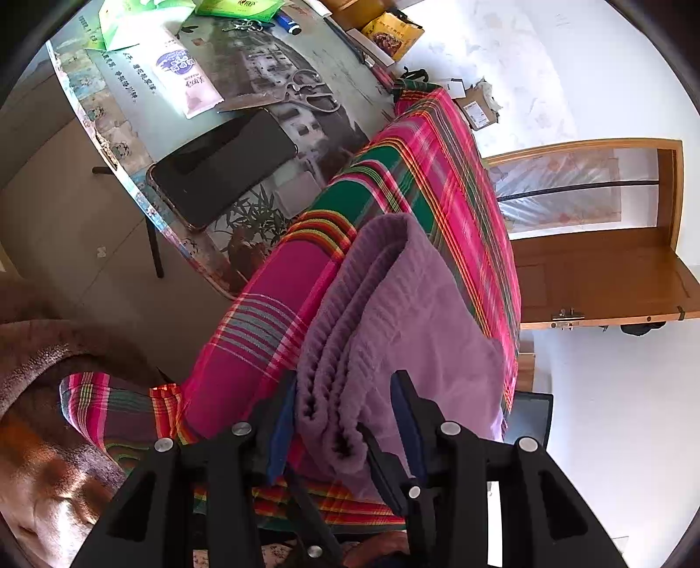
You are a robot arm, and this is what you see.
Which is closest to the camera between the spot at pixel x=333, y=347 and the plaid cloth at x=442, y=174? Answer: The spot at pixel x=333, y=347 is the nearer one.
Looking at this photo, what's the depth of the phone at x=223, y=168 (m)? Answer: 0.208 m from the camera.
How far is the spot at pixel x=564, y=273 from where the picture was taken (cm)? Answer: Close to 124.3 cm.
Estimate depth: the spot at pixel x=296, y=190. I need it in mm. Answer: Depth: 279 mm.
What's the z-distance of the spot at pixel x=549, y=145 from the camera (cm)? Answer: It's 92.4 cm away.
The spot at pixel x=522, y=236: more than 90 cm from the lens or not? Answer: yes
